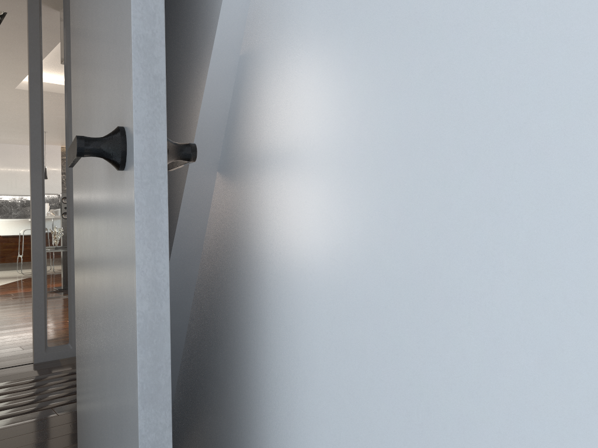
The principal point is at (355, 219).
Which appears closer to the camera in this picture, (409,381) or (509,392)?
(509,392)

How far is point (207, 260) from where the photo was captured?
991mm

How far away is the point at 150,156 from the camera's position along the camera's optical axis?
0.65m

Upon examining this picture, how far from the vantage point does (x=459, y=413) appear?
41 centimetres

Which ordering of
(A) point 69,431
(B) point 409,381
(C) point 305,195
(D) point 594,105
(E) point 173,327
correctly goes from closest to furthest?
(D) point 594,105 → (B) point 409,381 → (C) point 305,195 → (E) point 173,327 → (A) point 69,431

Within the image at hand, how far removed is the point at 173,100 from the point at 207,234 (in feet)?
0.84

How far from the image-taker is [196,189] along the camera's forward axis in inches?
36.4

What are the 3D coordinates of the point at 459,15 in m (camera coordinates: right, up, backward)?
(0.08, 0.16, -0.40)

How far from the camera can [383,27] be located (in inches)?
19.3

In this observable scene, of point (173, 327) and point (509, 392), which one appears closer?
point (509, 392)

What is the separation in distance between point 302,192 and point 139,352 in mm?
283

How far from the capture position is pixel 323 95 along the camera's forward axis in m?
0.59

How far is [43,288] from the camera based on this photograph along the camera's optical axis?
10.6 feet

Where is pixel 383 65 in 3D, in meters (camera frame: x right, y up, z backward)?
(0.03, 0.15, -0.49)

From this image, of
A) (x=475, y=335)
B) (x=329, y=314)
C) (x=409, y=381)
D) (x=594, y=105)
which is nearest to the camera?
(x=594, y=105)

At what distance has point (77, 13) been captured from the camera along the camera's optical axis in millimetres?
1233

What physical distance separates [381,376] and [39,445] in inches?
82.6

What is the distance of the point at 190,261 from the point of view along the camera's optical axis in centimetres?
102

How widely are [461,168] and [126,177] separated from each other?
48cm

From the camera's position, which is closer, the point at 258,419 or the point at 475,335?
the point at 475,335

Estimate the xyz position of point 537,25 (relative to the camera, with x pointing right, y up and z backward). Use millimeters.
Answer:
(121, 129, -342)

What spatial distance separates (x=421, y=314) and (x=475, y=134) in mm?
162

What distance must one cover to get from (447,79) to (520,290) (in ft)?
0.58
